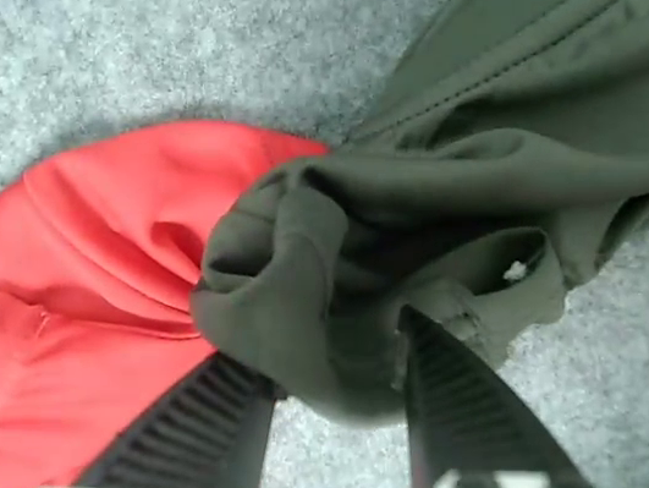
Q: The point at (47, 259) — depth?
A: 6.2 inches
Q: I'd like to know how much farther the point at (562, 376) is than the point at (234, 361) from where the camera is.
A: 3.0 inches
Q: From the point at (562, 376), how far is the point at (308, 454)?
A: 3.8 inches
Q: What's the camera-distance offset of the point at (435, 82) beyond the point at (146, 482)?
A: 2.5 inches
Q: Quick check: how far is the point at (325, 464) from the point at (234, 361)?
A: 4.6 inches
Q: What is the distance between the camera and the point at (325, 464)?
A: 8.3 inches
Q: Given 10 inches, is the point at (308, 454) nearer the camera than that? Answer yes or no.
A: yes
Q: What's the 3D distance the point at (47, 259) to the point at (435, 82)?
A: 4.6 inches
